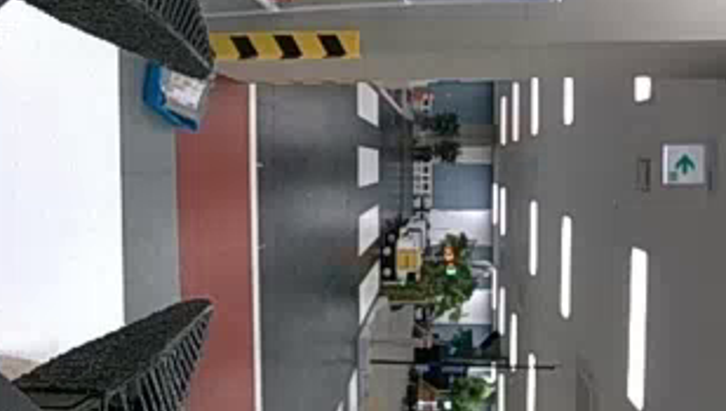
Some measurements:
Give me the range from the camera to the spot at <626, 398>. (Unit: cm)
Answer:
Approx. 414.4 centimetres
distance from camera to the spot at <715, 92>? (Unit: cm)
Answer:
Approx. 270.8 centimetres
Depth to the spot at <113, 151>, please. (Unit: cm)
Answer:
Approx. 57.8 centimetres
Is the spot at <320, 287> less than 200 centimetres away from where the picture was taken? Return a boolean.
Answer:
False
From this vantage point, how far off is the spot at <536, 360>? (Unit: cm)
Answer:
Approx. 819.5 centimetres
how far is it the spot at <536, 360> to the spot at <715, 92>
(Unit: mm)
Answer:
Approx. 6402 millimetres
